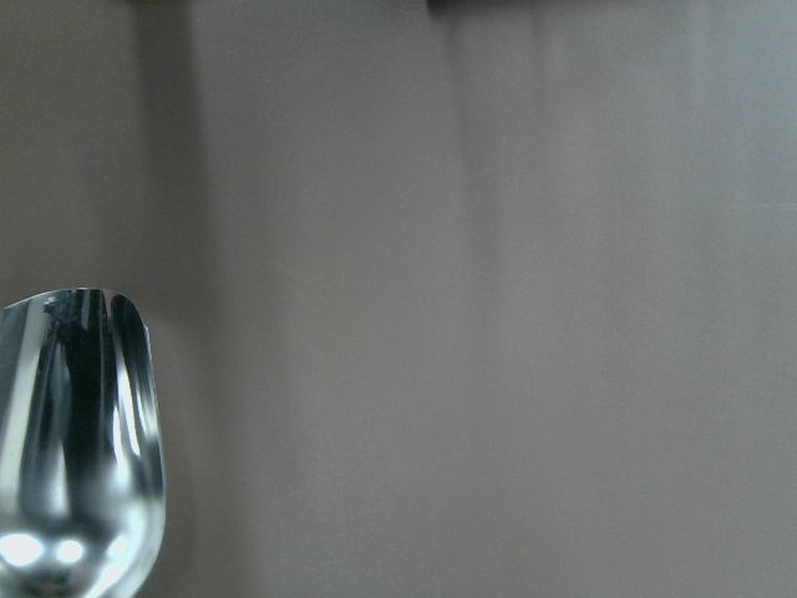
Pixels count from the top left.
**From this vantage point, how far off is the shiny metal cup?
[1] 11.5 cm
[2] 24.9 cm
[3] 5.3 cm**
[2] 24.9 cm

